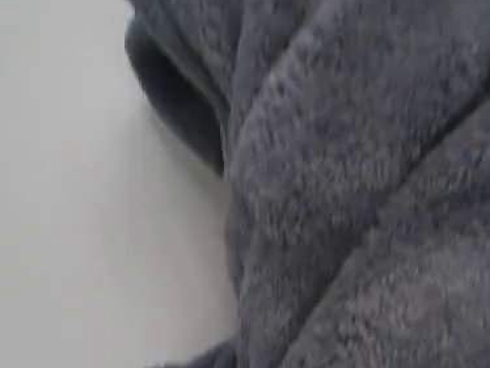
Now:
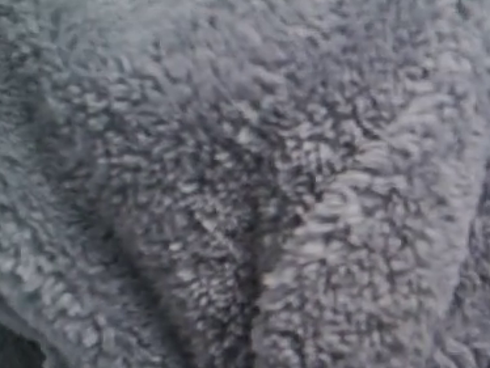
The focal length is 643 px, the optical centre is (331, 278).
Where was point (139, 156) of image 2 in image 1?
out of view
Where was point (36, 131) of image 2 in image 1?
out of view
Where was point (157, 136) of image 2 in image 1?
out of view
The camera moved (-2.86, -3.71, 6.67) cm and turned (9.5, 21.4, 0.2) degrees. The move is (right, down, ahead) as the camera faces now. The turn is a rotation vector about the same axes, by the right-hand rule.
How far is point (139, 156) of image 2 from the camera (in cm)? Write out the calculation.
Match in image 1: out of view, so can't triangulate
Depth by eye ≈ 10.7 cm
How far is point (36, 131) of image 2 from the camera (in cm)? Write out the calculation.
Match in image 1: out of view, so can't triangulate
Depth by eye ≈ 11.1 cm
